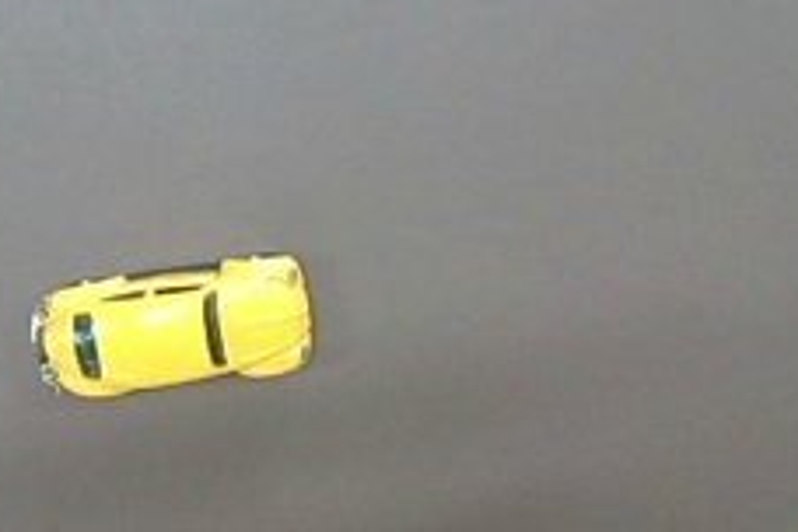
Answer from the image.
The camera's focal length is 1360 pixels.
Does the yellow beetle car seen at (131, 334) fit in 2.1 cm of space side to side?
no

